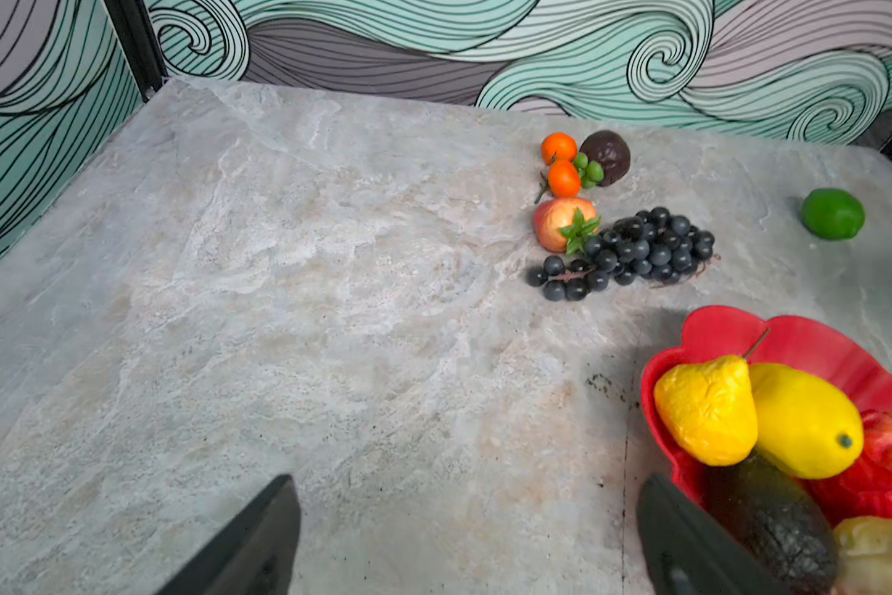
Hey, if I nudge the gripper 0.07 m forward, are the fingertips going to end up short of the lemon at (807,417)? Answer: Yes.
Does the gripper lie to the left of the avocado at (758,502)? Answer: Yes.
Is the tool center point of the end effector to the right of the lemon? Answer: No.
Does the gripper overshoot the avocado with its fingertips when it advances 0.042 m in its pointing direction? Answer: No.
